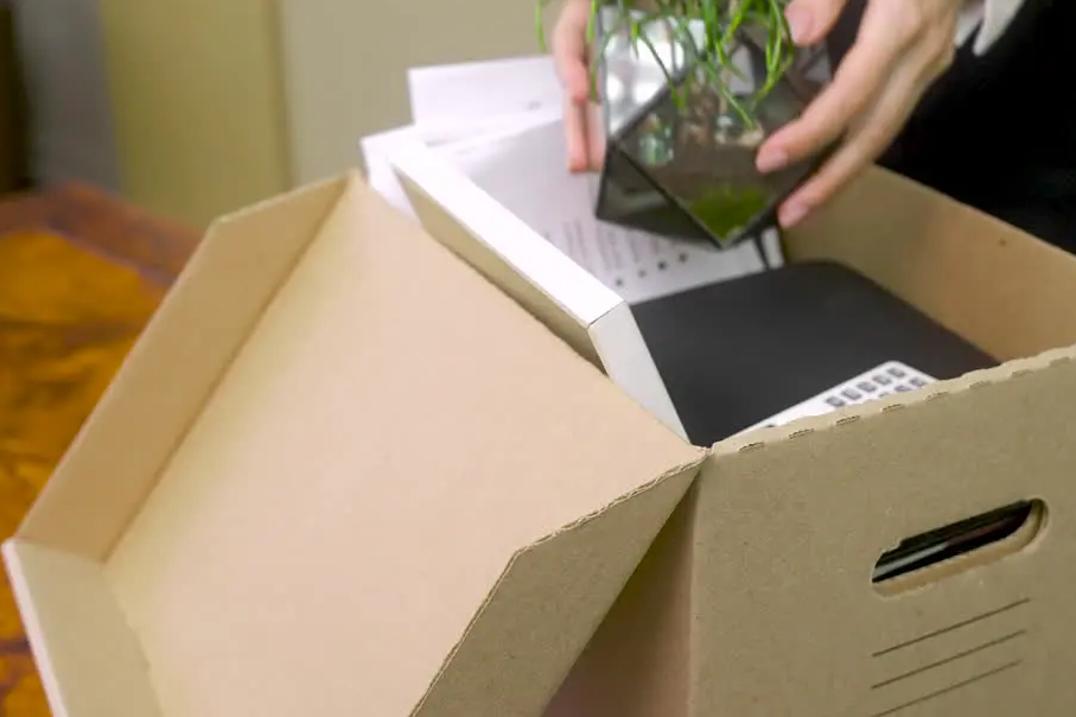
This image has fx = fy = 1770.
Width of the black geometric planter please. Report lengths in m.
0.120 m wide.
